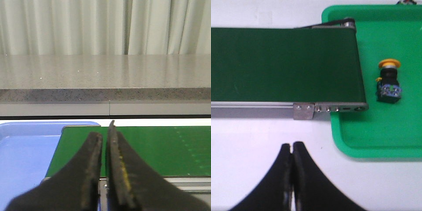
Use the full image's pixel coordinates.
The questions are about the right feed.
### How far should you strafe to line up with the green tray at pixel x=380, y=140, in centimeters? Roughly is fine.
Close to 14 cm right.

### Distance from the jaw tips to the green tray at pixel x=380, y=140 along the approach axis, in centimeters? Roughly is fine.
Approx. 22 cm.

